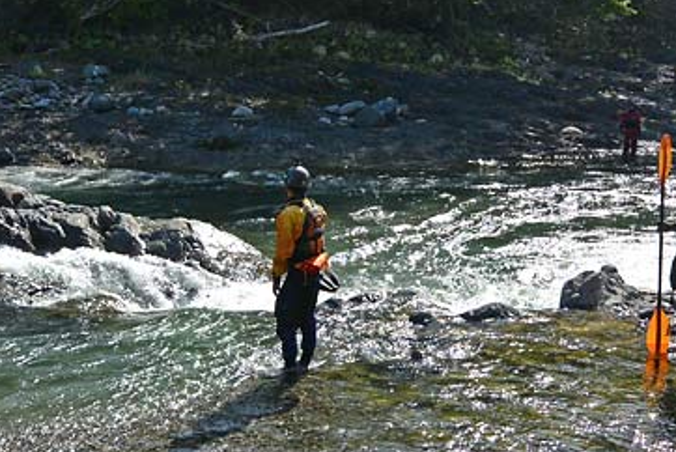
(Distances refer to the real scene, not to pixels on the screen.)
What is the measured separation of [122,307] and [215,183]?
8.54 meters

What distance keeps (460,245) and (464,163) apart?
23.8 feet

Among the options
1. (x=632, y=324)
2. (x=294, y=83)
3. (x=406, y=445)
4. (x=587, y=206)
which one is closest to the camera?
(x=406, y=445)

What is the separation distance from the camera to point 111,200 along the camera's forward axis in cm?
1939

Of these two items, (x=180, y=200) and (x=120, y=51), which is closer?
(x=180, y=200)

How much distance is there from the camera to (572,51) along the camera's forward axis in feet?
104

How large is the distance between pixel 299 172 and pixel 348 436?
8.51 ft

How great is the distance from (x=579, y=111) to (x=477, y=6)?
780cm

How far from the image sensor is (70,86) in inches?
1028

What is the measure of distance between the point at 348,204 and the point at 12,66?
39.3 ft

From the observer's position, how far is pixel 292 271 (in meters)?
10.0

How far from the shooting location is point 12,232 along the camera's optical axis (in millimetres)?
14730

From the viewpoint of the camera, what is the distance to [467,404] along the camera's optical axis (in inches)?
363

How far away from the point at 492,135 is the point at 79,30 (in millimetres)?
11636

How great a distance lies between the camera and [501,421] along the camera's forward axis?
8.83m

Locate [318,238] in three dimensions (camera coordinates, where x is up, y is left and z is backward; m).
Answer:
(-0.11, 0.18, -10.08)

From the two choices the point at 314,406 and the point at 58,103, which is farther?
the point at 58,103

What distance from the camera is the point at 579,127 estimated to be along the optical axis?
2596cm

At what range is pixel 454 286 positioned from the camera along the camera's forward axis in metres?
13.9

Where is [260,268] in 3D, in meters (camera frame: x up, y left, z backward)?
(-0.55, 1.02, -14.61)

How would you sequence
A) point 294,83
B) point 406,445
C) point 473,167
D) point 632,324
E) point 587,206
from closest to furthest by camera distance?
point 406,445 → point 632,324 → point 587,206 → point 473,167 → point 294,83

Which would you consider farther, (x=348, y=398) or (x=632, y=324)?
(x=632, y=324)

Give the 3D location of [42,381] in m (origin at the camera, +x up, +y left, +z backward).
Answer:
(-1.40, 2.66, -10.07)
